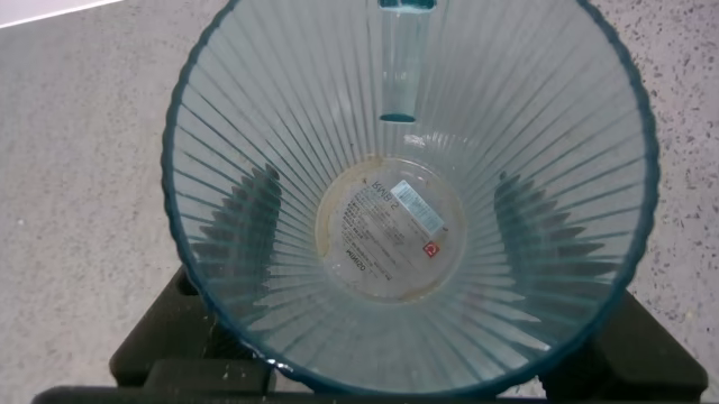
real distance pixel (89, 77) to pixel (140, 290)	29 centimetres
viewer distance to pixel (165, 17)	42 centimetres
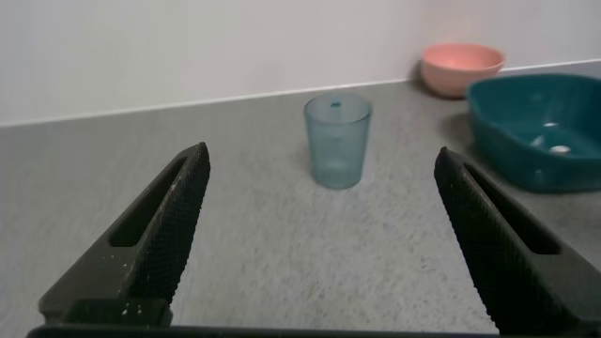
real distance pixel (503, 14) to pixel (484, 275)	73 centimetres
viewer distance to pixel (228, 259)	34 centimetres
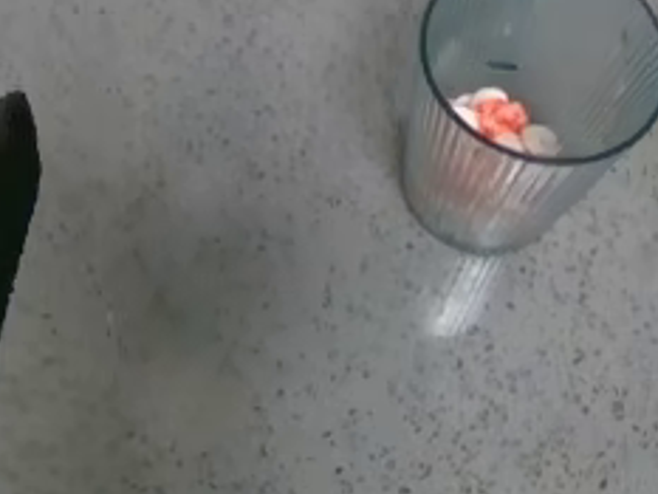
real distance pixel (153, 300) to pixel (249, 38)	13 centimetres
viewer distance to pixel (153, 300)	38 centimetres
